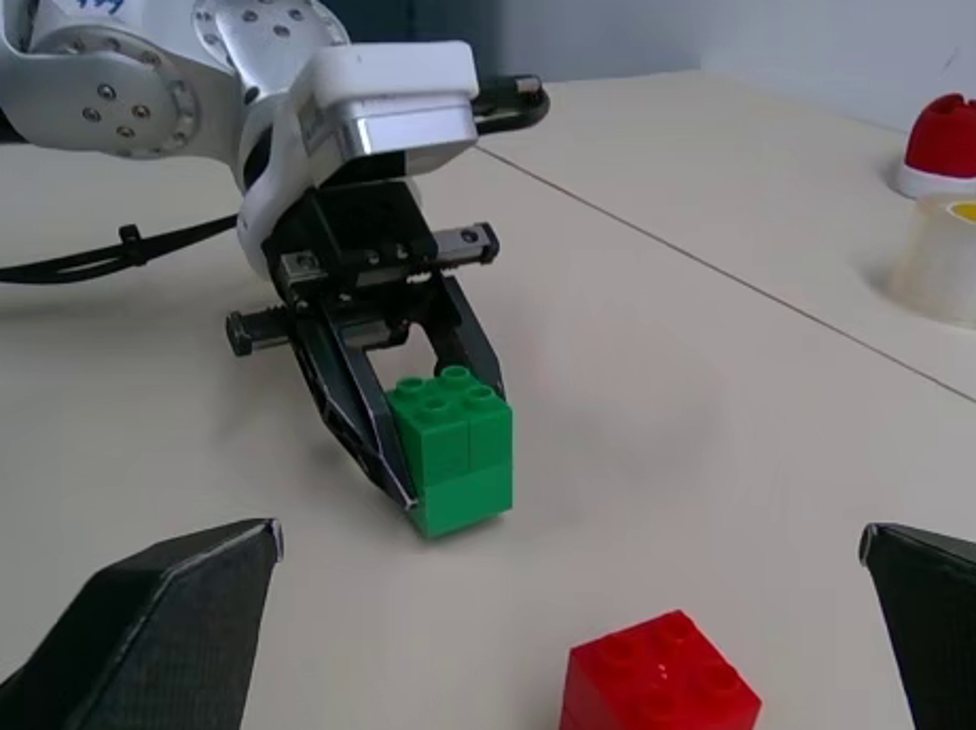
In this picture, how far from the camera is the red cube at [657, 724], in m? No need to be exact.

Somewhere near 0.17 metres.

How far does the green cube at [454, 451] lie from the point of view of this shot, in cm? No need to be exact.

Maybe 25 centimetres.

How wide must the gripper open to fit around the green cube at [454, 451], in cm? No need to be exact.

My estimate is 3 centimetres.

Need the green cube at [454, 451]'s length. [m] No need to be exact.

It's 0.05 metres long.

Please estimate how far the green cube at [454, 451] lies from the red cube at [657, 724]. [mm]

Roughly 111 millimetres in a straight line.

